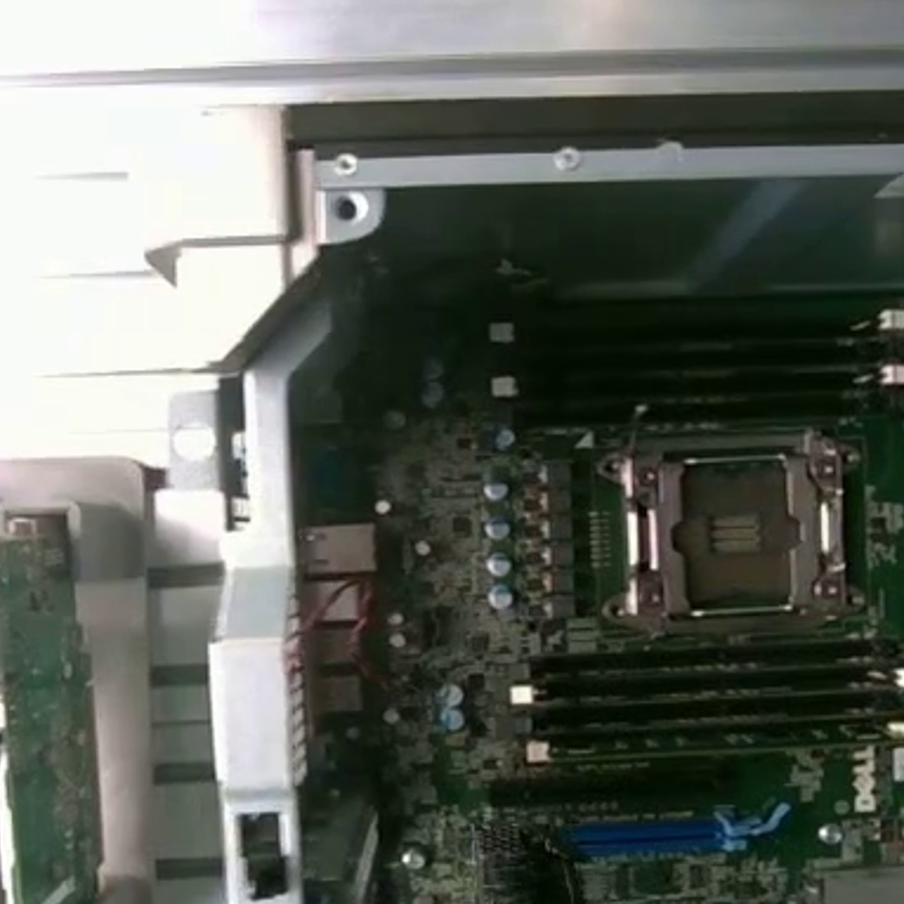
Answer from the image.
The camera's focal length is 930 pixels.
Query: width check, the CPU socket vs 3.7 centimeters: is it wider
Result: yep
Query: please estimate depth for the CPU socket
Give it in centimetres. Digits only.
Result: 36.0
